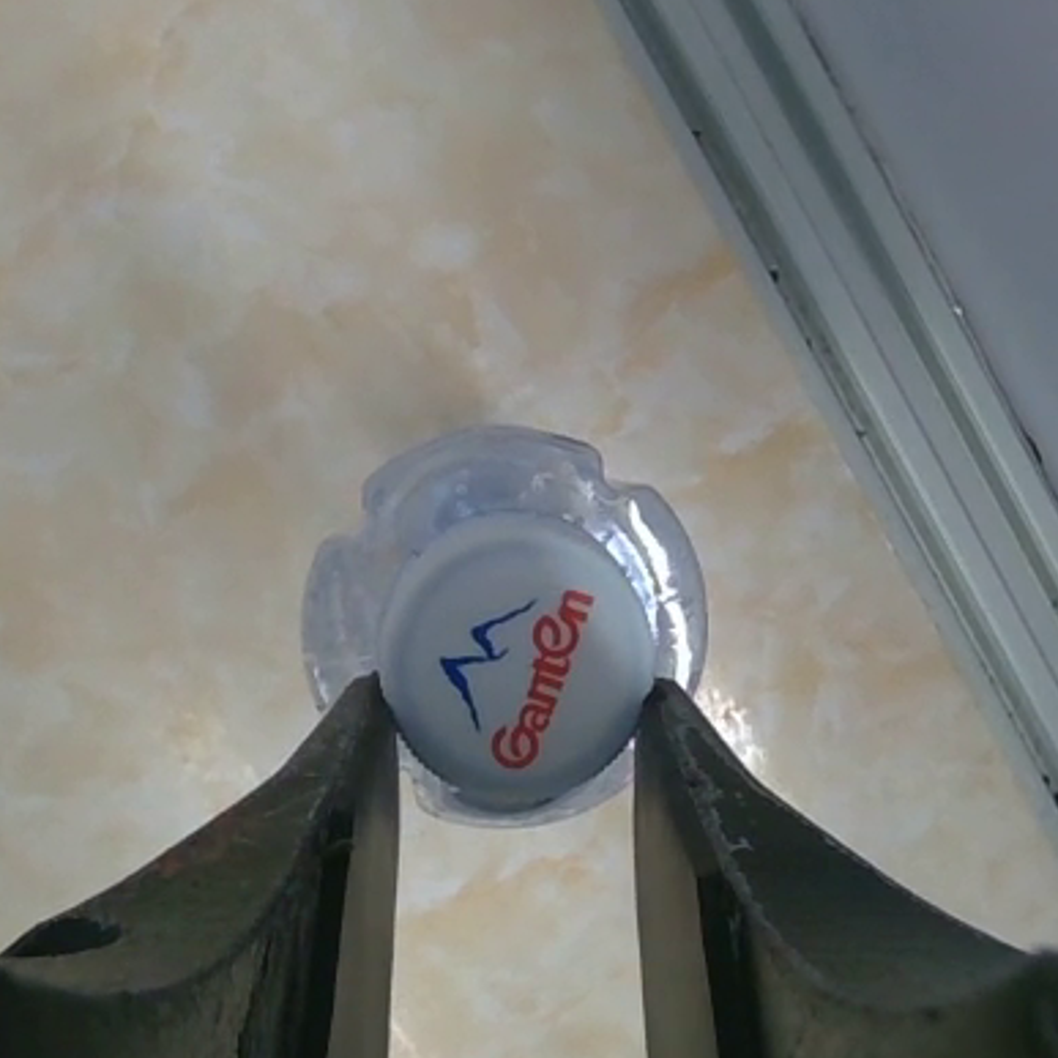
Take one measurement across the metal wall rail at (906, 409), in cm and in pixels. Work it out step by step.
True span ~ 4.3 cm
Endpoints: (856, 437), (986, 367)
Span in the image = sqrt((986 - 856)**2 + (437 - 367)**2) = 148 px
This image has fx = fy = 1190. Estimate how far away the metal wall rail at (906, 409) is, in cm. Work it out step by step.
Depth = focal length * true span / span in the image = 1190 * 4.3 / 148 = 34.6 cm
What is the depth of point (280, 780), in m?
0.105
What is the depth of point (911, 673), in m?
0.332
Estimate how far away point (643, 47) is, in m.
0.321
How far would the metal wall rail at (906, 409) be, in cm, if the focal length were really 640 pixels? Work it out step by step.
Depth = focal length * true span / span in the image = 640 * 4.3 / 148 = 18.6 cm
